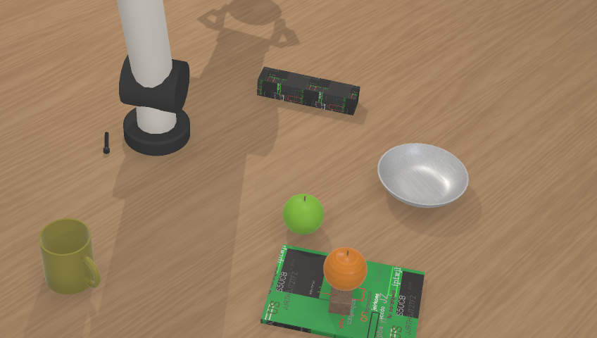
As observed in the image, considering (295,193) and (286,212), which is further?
(295,193)

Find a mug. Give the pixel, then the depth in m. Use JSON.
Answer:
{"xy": [71, 265], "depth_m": 1.472}

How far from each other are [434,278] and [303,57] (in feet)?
2.138

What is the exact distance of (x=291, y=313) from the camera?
1.505 m

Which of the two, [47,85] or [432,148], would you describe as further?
[47,85]

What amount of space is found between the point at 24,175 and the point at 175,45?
488 millimetres

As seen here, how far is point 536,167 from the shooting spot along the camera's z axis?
1.820m

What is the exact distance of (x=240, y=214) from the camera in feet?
5.489

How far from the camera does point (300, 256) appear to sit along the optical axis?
1595 millimetres

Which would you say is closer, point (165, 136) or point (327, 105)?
point (165, 136)

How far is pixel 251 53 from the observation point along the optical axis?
80.09 inches

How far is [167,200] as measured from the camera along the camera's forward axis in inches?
66.42

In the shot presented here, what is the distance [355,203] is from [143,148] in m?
0.406

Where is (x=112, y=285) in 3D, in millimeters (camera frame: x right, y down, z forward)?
(-302, 189, 1534)

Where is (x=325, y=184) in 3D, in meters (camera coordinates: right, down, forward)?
(0.050, 0.029, 1.744)

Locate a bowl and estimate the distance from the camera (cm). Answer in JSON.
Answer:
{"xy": [422, 174], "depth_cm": 177.6}

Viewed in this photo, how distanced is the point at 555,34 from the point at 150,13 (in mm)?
1044

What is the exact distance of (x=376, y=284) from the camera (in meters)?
1.561

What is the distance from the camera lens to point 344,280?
1.469 metres
